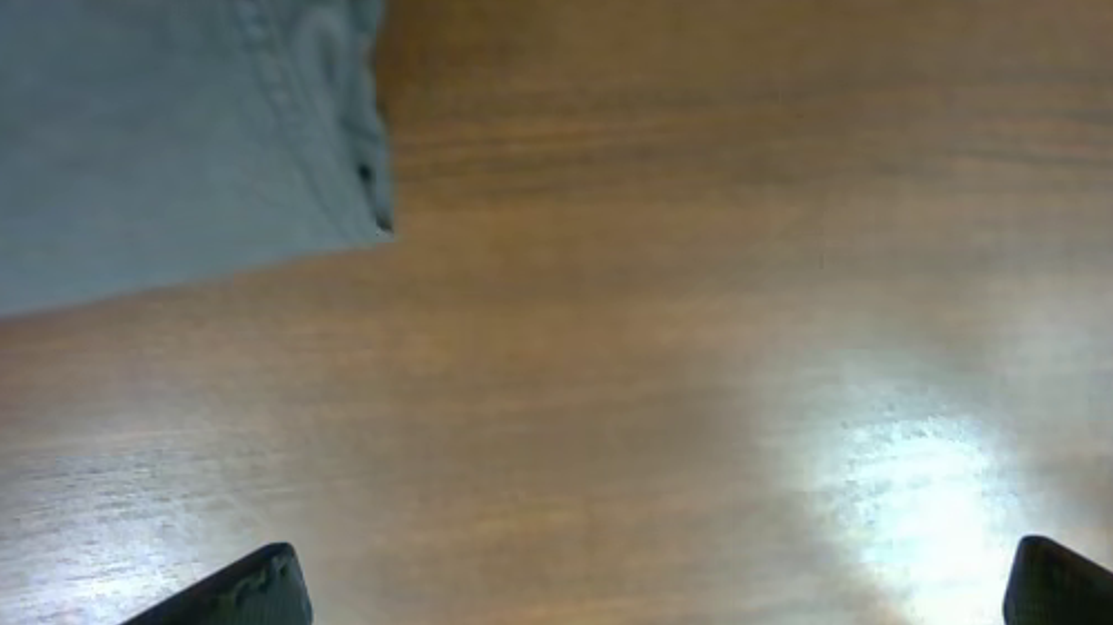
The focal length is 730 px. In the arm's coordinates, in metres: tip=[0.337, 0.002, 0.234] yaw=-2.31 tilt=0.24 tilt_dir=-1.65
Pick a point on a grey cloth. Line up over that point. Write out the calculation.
Grey cloth: at (168, 132)
Spot straight below the gripper: (557, 234)
Gap right in the picture ≈ -0.112 m
Gap up in the picture ≈ 0.051 m
Picture right, in the arm's axes = (cos(yaw), sin(yaw)) = (cos(-2.31), sin(-2.31)) = (-0.674, -0.739)
Picture up, in the arm's axes = (-sin(yaw), cos(yaw)) = (0.739, -0.674)
Move = gap right × picture right + gap up × picture up = -0.112 × (-0.674, -0.739) + 0.051 × (0.739, -0.674) = (0.113, 0.048) m
Goal = tip + move = (0.337, 0.002) + (0.113, 0.048) = (0.450, 0.050) m
Length of the move = √(0.113² + 0.048²) = 0.123 m
Lined up to begin with (within 0.02 m)? 0.123 ≥ 0.02, so no
